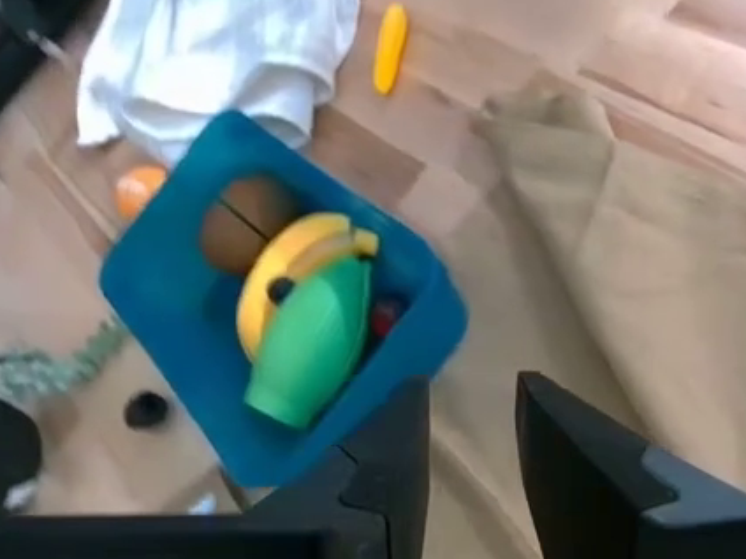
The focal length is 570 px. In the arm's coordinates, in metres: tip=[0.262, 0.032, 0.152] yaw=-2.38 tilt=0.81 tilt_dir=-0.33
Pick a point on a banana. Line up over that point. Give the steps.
Banana: at (317, 241)
Going straight down, the gripper lands at: (610, 455)
Offset right in the image ≈ -0.136 m
Offset up in the image ≈ 0.113 m
Image right, in the arm's axes = (cos(yaw), sin(yaw)) = (cos(-2.38), sin(-2.38)) = (-0.724, -0.690)
Image up, in the arm's axes = (-sin(yaw), cos(yaw)) = (0.690, -0.724)
Move = offset right · image right + offset up · image up = -0.136 · (-0.724, -0.690) + 0.113 · (0.690, -0.724) = (0.176, 0.012) m
Goal = tip + move = (0.262, 0.032) + (0.176, 0.012) = (0.438, 0.044) m
Length of the move = √(0.176² + 0.012²) = 0.176 m
Lined up already (within 0.02 m)? 0.176 ≥ 0.02, so no
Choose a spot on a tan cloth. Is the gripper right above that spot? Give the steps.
Tan cloth: at (685, 289)
Going straight down, the gripper lands at: (610, 455)
Offset right in the image ≈ 0.039 m
Offset up in the image ≈ 0.070 m
Image right, in the arm's axes = (cos(yaw), sin(yaw)) = (cos(-2.38), sin(-2.38)) = (-0.724, -0.690)
Image up, in the arm's axes = (-sin(yaw), cos(yaw)) = (0.690, -0.724)
Move = offset right · image right + offset up · image up = 0.039 · (-0.724, -0.690) + 0.070 · (0.690, -0.724) = (0.020, -0.078) m
Goal = tip + move = (0.262, 0.032) + (0.020, -0.078) = (0.282, -0.046) m
Length of the move = √(0.020² + (-0.078)²) = 0.081 m
Lined up (within 0.02 m)? 0.081 ≥ 0.02, so no
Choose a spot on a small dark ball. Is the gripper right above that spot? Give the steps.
Small dark ball: at (145, 410)
Going straight down, the gripper lands at: (610, 455)
Offset right in the image ≈ -0.265 m
Offset up in the image ≈ 0.031 m
Image right, in the arm's axes = (cos(yaw), sin(yaw)) = (cos(-2.38), sin(-2.38)) = (-0.724, -0.690)
Image up, in the arm's axes = (-sin(yaw), cos(yaw)) = (0.690, -0.724)
Move = offset right · image right + offset up · image up = -0.265 · (-0.724, -0.690) + 0.031 · (0.690, -0.724) = (0.213, 0.160) m
Goal = tip + move = (0.262, 0.032) + (0.213, 0.160) = (0.475, 0.192) m
Length of the move = √(0.213² + 0.160²) = 0.266 m
Lined up (within 0.02 m)? 0.266 ≥ 0.02, so no
